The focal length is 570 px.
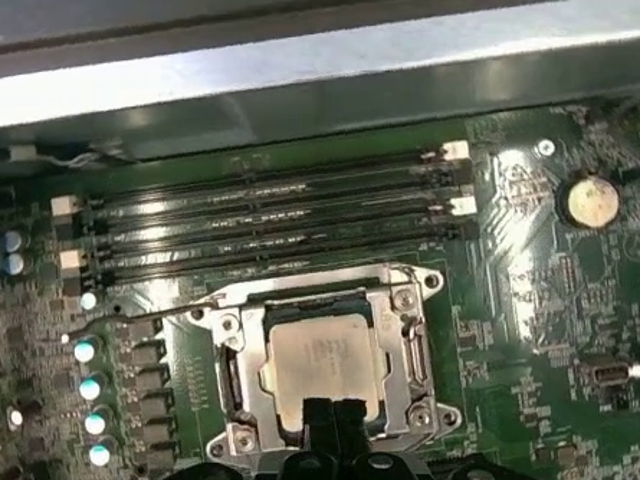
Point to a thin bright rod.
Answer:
(173,314)

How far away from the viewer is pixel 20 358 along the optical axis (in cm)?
22.7

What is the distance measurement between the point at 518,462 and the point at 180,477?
0.173 m

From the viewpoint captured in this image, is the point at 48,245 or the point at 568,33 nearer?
the point at 568,33

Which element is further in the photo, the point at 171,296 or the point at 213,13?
the point at 171,296

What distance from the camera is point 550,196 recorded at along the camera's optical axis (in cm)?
23.1

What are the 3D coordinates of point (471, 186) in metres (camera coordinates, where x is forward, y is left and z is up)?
(0.219, -0.057, 0.021)

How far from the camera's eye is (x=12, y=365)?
0.227 m

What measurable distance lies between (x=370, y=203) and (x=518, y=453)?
0.117 meters

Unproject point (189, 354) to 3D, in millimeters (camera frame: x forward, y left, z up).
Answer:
(229, 52, -46)

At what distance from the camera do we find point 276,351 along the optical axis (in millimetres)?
223

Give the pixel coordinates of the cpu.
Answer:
(320, 358)

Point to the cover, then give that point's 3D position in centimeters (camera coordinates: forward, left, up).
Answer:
[242, 358], at (22.3, 3.0, -4.6)

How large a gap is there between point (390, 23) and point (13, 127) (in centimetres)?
5.6

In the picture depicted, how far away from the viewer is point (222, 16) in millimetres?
76

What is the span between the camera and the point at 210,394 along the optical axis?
0.231 m

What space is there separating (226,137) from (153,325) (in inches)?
3.11

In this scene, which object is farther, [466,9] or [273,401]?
[273,401]

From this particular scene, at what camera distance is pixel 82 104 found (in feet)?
0.253

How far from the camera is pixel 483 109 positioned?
21.9 cm
